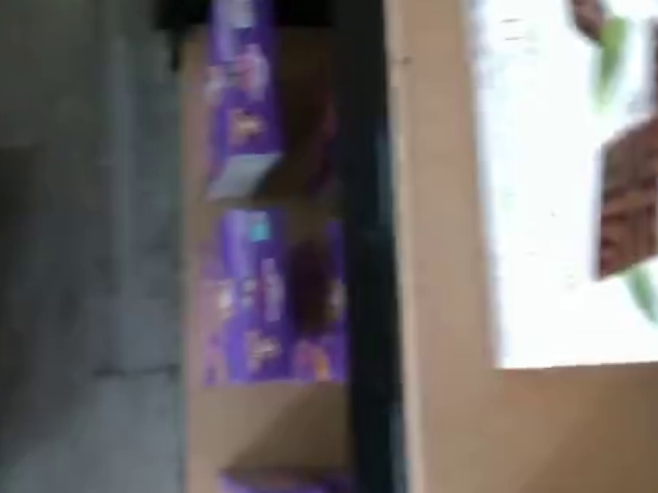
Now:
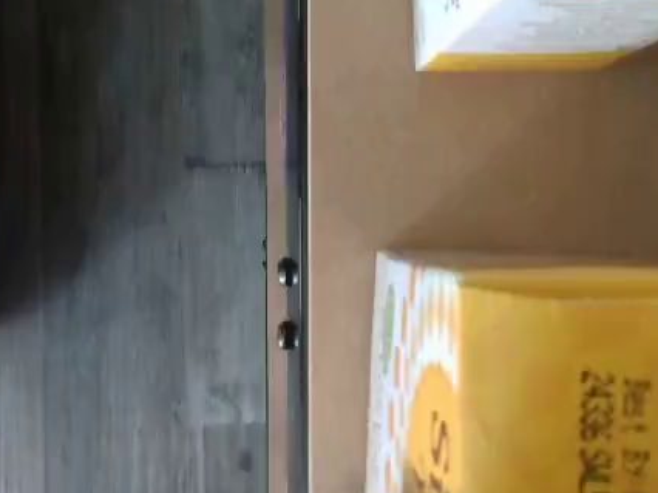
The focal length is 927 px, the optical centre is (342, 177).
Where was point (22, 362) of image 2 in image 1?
out of view
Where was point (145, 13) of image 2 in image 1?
[58, 221]
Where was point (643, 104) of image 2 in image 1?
out of view
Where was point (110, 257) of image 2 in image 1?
[14, 477]
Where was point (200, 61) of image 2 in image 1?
[112, 268]
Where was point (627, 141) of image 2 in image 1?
out of view
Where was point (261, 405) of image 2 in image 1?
out of view
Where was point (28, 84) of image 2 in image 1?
out of view
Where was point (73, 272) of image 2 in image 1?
out of view
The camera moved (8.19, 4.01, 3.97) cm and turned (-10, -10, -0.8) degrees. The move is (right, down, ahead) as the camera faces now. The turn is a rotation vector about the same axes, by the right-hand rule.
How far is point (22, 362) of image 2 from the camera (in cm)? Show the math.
In image 1: out of view, so can't triangulate
Depth ~ 93.6 cm
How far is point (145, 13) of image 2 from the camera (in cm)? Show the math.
In image 1: (58, 221)
Lens distortion: small
Without the rotation = (58, 221) rotated by (10, 10, 0.8) degrees = (227, 57)
Shift in x = 227 - 145 = 82 px
Pixels from centre = 227 - 342 = -115 px
Depth = (focal length * move right - pixels from centre * move ahead) / shift = (927 * 8.19 - (-115) * 3.97) / 82 = (7592.13 - (-456.55)) / 82 = 8048.68 / 82 = 98.2 cm
